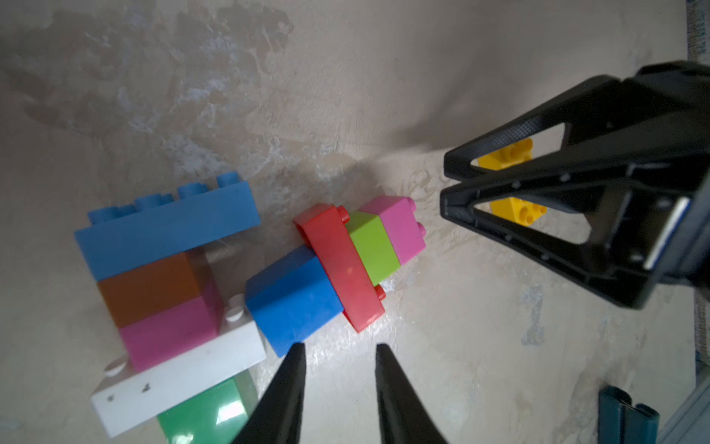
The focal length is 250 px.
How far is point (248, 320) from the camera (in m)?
0.110
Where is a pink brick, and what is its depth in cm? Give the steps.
Position in the image: (161, 336)
Endpoints: (166, 310), (187, 350)
Apparent size = sqrt((187 - 166)^2 + (350 - 310)^2) = 45 px
Real size ≈ 1.7 cm
Distance = focal length * real size / apparent size = 250 * 1.7 / 45 = 9.4 cm
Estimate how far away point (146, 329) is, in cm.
9.3
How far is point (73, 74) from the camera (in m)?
0.104
